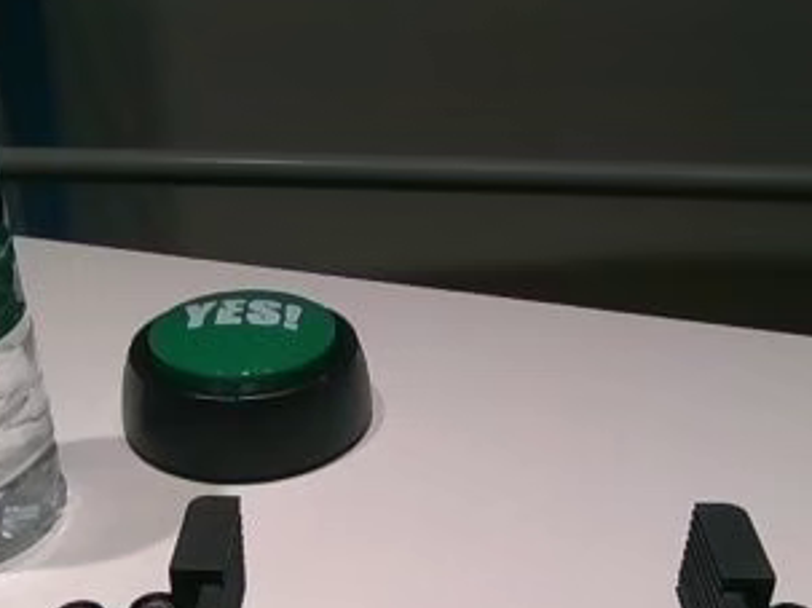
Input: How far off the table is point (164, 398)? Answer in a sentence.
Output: It's 24 mm up.
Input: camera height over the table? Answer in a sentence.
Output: The camera is at 197 mm.
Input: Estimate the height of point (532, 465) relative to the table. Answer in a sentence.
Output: It's 0 mm up.
